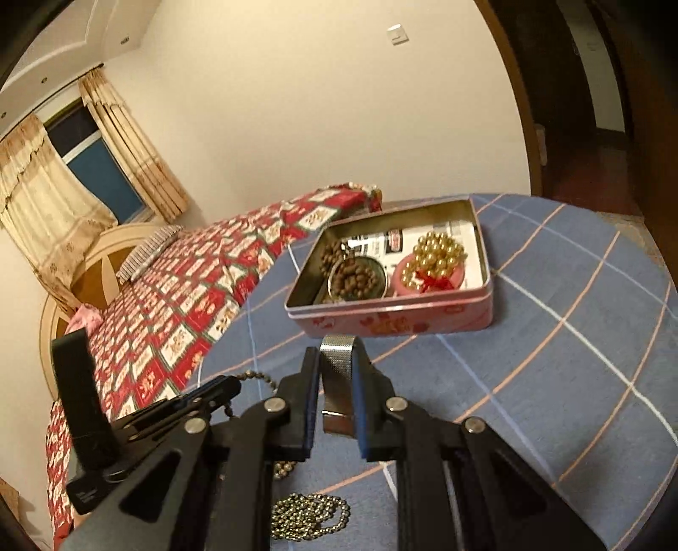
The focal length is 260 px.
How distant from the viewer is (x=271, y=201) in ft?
6.700

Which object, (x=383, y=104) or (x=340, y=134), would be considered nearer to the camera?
(x=383, y=104)

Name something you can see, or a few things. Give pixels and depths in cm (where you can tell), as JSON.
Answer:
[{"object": "silver mesh-band watch", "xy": [337, 369]}, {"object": "fine ball chain", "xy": [309, 517]}, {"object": "pink tin", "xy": [390, 322], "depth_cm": 21.9}]

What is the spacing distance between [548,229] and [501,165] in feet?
3.702

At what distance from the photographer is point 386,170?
136.6 centimetres

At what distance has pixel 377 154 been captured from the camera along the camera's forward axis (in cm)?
130.7

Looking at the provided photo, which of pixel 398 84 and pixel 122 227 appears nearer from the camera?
pixel 398 84

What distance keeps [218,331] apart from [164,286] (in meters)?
0.584

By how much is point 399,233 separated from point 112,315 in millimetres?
1605

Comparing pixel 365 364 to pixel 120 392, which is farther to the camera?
pixel 120 392

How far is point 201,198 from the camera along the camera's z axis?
2.096 m

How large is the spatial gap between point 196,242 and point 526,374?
47.40 inches

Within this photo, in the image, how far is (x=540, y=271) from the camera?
190mm

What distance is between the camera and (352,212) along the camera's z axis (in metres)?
0.558

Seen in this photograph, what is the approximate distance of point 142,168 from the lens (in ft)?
5.040

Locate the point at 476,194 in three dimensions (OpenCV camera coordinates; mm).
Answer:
(210, -137, 317)

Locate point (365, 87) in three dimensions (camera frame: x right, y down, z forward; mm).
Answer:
(177, -1033, 1022)

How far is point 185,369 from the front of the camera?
14.06 inches
